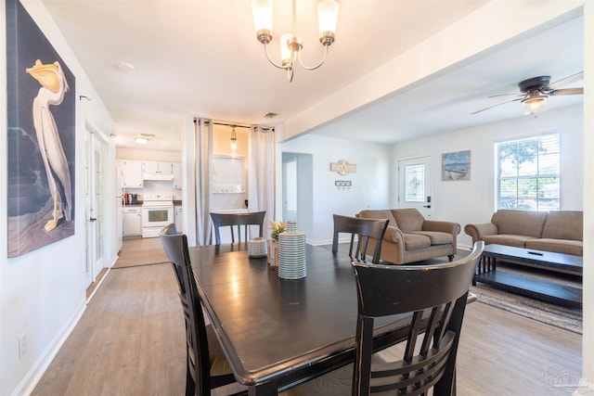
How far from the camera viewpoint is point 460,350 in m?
1.92

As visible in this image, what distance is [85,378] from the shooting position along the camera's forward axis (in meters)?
1.63

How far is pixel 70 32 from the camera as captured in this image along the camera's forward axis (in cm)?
208

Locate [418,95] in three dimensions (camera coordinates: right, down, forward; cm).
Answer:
(169, -143, 351)

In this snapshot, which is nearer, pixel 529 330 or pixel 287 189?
pixel 529 330

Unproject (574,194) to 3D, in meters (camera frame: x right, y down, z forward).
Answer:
(4.47, -0.06, 4.05)

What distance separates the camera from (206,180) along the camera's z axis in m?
4.30

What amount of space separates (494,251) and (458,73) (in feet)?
7.38

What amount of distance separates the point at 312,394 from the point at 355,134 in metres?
5.36

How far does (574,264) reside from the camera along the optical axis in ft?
8.63

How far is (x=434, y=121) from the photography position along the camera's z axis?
480cm

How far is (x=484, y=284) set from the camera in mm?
3227

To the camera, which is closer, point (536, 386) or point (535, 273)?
point (536, 386)

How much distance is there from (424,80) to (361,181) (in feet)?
14.3

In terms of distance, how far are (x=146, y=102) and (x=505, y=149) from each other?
6.43 meters

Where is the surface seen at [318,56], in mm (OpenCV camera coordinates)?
(213, -1388, 2455)

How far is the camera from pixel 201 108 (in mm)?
3889

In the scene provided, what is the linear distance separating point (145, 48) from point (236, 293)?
2.42 meters

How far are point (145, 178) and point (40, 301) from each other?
5922 mm

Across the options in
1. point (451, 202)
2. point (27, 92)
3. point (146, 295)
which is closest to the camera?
point (27, 92)

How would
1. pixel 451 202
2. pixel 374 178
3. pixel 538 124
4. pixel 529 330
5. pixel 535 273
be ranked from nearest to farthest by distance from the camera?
pixel 529 330 < pixel 535 273 < pixel 538 124 < pixel 451 202 < pixel 374 178

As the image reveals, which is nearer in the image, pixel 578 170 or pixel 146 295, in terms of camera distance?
pixel 146 295

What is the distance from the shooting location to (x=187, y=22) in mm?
1963
